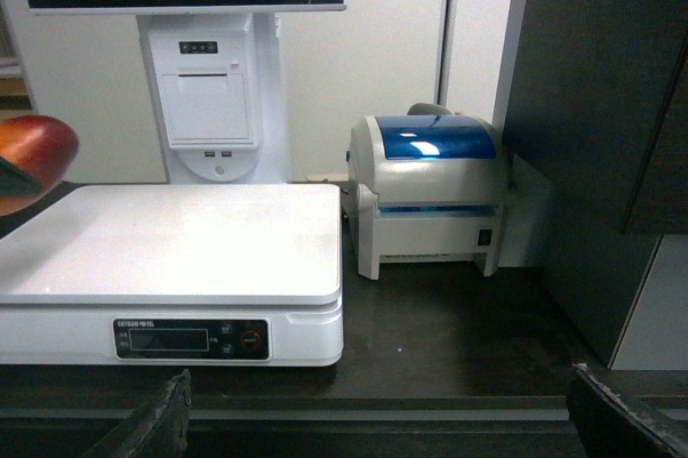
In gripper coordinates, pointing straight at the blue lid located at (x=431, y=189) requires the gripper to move down.
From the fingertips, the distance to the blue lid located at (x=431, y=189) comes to 439 millimetres.
